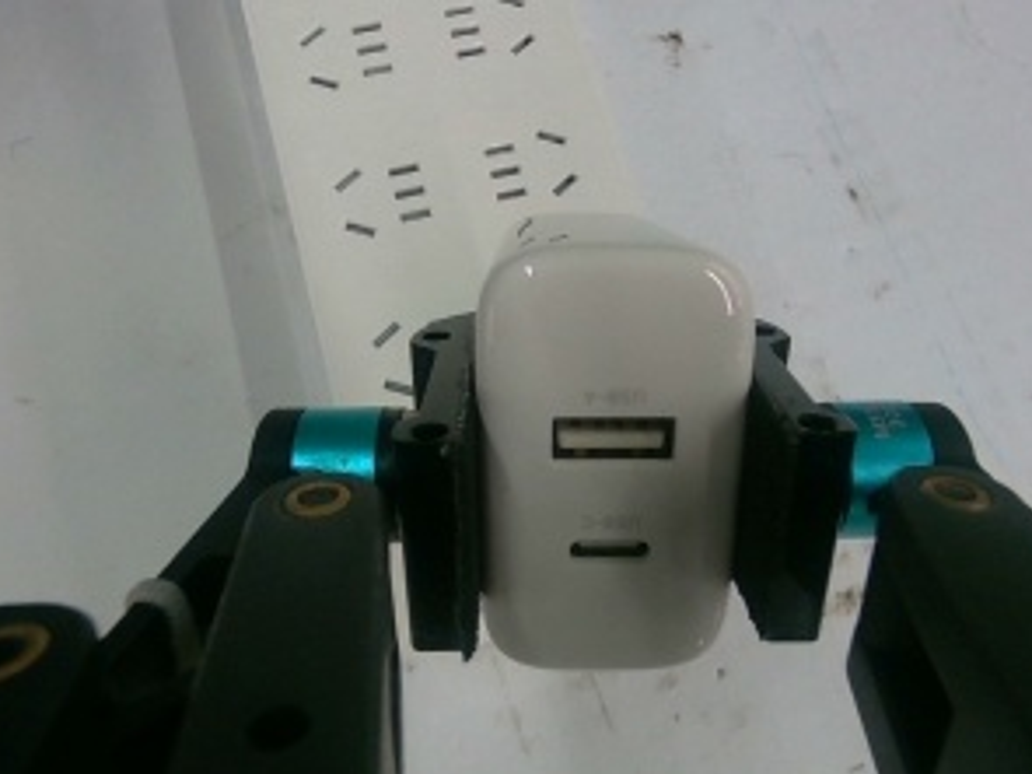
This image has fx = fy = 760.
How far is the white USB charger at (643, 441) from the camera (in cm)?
9.5
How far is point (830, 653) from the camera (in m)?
0.211
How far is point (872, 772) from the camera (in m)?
0.205
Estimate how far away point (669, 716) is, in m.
0.204
